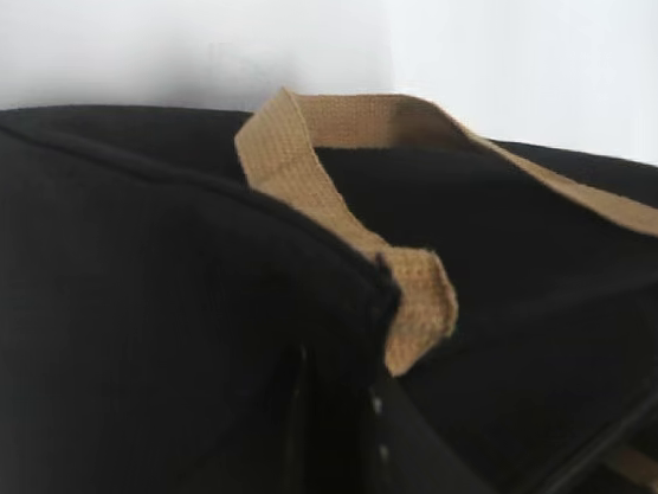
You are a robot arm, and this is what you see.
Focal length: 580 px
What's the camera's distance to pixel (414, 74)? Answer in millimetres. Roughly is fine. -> Approx. 412 mm.
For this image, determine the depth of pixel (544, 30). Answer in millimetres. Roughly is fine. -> Approx. 507 mm.
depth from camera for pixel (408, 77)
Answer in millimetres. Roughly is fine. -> Approx. 409 mm.
